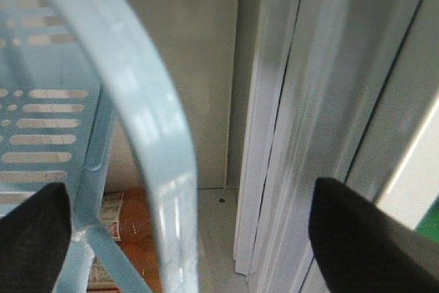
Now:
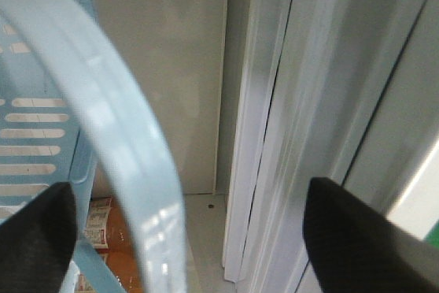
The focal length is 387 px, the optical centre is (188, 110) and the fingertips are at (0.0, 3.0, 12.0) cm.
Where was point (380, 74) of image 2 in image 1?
[386, 55]
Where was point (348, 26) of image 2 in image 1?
[357, 7]
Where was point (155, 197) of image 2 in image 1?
[173, 161]
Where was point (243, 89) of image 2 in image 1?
[254, 79]
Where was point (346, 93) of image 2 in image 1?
[354, 74]
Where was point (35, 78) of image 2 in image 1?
[52, 69]
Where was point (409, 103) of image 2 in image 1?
[413, 83]
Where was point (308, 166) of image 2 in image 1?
[317, 151]
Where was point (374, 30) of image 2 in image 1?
[382, 10]
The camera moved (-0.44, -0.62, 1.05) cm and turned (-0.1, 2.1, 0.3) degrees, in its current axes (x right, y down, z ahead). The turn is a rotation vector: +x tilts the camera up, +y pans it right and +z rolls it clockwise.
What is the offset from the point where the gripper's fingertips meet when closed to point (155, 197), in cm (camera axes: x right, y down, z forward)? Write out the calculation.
In image 1: (173, 161)
Lens distortion: small
With the camera's turn undone = (173, 161) rotated by (0.1, -2.1, -0.3) degrees = (159, 161)
Disparity in y = 161 − 197 = -36 px
Pixels from centre = 161 − 110 = 51 px
Depth = (focal length × move down − pixels from centre × move ahead) ÷ disparity = (387 × (-0.62) − 51 × 1.05) ÷ (-36) = (-239.94 − 53.55) ÷ (-36) = -293.49 ÷ (-36) = 8.2 cm
Right of the camera = (x − centre x) × depth ÷ focal length = (155 − 188) × 8.2 ÷ 387 = -0.7 cm
Down from the camera = (y − centre y) × depth ÷ focal length = (197 − 110) × 8.2 ÷ 387 = 1.8 cm
Offset = (right, down, depth) − fingertips = (-0.7, 1.8, 8.2) − (0.0, 3.0, 12.0) = (-0.7, -1.2, -3.8) cm
Between the fingers? no
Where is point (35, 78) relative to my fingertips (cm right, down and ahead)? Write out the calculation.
In image 1: (52, 69)
Lens distortion: small
With the camera's turn undone = (52, 69) rotated by (0.1, -2.1, -0.3) degrees = (36, 69)
Disparity in y = 69 − 78 = -9 px, too small to triangulate
Depth ≈ 33.8 cm
Right of the camera = (x − centre x) × depth ÷ focal length = (35 − 188) × 33.8 ÷ 387 = -13.4 cm
Down from the camera = (y − centre y) × depth ÷ focal length = (78 − 110) × 33.8 ÷ 387 = -2.8 cm
Offset = (right, down, depth) − fingertips = (-13.4, -2.8, 33.8) − (0.0, 3.0, 12.0) = (-13.4, -5.8, 21.8) cm
Between the fingers? no
